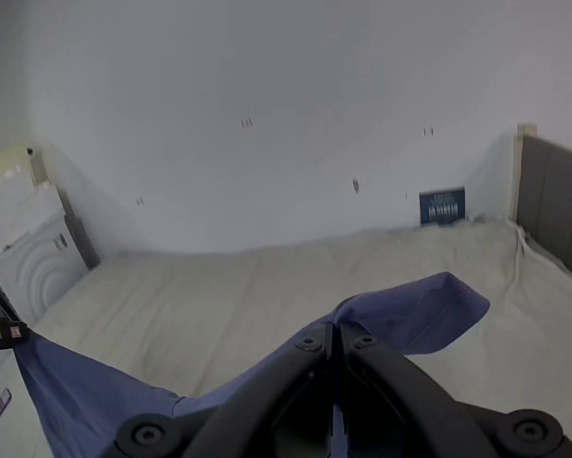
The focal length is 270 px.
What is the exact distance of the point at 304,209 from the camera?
38.95 inches

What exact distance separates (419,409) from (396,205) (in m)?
0.930

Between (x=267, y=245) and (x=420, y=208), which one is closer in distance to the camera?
(x=420, y=208)

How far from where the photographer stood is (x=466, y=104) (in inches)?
26.36

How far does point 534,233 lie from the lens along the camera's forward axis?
1.858 ft

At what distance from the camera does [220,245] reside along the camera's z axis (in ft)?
3.803

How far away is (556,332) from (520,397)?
172 mm

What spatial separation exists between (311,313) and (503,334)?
0.451 metres

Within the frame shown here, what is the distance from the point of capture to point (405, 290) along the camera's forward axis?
117 mm

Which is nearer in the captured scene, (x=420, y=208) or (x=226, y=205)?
(x=420, y=208)

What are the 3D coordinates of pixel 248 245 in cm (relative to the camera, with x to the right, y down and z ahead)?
(-15.8, 6.9, 111.9)

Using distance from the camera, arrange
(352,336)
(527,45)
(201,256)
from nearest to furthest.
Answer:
1. (352,336)
2. (527,45)
3. (201,256)

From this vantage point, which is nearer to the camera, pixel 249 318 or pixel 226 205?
pixel 249 318

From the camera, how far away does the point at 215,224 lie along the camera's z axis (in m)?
1.115

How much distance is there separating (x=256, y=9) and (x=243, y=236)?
2.830 ft

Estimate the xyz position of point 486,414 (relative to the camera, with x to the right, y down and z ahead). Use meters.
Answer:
(0.049, 0.051, 0.045)

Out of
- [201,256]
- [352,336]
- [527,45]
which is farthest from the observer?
[201,256]

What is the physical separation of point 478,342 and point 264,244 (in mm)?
843

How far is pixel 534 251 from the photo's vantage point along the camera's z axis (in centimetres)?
48.2

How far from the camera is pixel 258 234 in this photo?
3.563ft

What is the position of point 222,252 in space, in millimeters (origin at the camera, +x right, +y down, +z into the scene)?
(-281, 105, 1158)

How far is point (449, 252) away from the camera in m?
0.670

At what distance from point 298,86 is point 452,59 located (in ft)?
1.711
